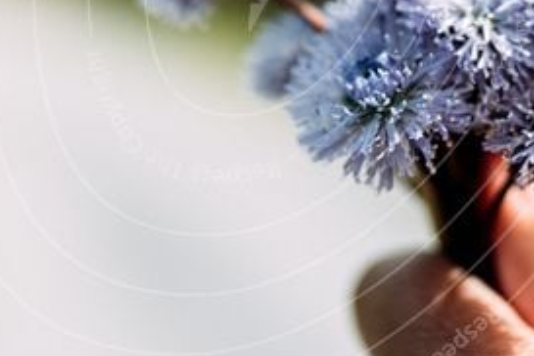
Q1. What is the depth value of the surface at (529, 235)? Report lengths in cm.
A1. 28.3 centimeters

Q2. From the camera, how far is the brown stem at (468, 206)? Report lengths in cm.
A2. 26.1 centimeters

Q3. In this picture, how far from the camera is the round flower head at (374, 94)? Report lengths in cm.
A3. 23.6 centimeters

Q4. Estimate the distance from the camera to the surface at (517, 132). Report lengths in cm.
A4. 24.1 centimeters

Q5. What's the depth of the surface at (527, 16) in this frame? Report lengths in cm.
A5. 23.4 centimeters

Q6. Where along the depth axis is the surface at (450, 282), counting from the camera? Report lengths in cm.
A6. 27.0 centimeters

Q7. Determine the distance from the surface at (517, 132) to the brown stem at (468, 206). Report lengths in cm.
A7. 2.5 centimeters

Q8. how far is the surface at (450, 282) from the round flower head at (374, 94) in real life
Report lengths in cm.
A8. 5.2 centimeters

